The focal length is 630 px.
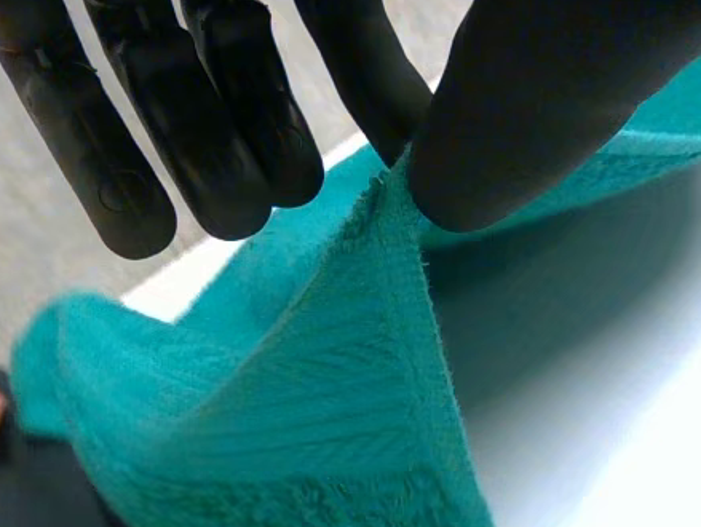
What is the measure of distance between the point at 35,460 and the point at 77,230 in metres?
0.41

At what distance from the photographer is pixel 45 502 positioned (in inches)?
9.26

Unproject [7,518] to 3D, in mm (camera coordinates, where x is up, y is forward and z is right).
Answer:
(-96, 228, -129)

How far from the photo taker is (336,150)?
0.80 m

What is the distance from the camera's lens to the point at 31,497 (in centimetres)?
23.7

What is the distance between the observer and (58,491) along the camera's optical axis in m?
0.24

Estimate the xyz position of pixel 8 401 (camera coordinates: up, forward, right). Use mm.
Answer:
(-66, 289, -164)

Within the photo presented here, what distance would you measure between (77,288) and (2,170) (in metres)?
0.14

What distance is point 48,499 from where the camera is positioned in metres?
0.24

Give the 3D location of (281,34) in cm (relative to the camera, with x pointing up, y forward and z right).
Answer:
(27.9, 75.1, -8.4)

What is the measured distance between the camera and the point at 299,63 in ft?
2.52

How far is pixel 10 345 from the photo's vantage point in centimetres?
58.9

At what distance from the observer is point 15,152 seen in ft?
1.91

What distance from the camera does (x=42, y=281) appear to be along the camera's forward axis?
1.988 ft
